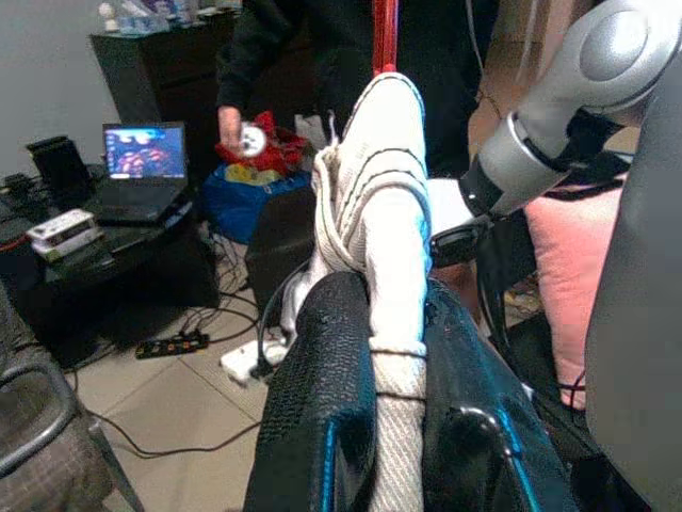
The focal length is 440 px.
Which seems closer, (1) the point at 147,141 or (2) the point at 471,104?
(2) the point at 471,104

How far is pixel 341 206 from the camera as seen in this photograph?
0.096 meters

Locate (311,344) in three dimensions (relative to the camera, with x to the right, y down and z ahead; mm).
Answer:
(-5, 12, 65)

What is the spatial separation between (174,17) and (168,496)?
1611 millimetres

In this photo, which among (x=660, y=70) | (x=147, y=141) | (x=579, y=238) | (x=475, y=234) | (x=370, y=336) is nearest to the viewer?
(x=370, y=336)

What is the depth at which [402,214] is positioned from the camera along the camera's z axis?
0.266ft

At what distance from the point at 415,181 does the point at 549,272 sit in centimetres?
73.2

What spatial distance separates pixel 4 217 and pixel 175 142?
1.871 ft

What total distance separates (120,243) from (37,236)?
193 mm

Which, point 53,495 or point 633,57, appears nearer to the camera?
point 633,57

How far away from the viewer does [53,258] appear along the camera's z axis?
3.687 feet

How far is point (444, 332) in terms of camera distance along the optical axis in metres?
0.072

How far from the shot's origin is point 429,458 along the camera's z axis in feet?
0.211

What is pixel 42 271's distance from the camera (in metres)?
1.098

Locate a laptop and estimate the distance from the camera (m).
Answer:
(144,156), 1.370 m

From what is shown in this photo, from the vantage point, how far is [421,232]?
0.265 ft

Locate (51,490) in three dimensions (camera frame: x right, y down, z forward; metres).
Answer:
(-0.474, 0.369, 0.699)

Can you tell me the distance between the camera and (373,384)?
0.199ft
